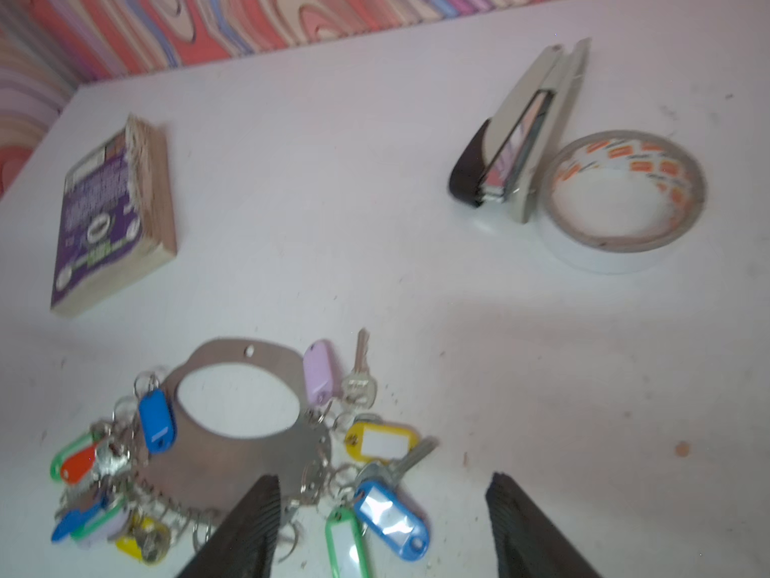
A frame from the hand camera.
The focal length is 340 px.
Input: Would you disagree or agree with calling it a mistake to say the blue tag at pixel x=158, y=427 is left of the gripper from the camera's view? Answer in JSON.
Output: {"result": "disagree"}
Input: If the picture were mirrored vertically, on which side of the yellow tag at pixel x=373, y=442 would the blue tag at pixel x=158, y=427 show up, left or right? Answer in JSON.
Output: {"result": "left"}
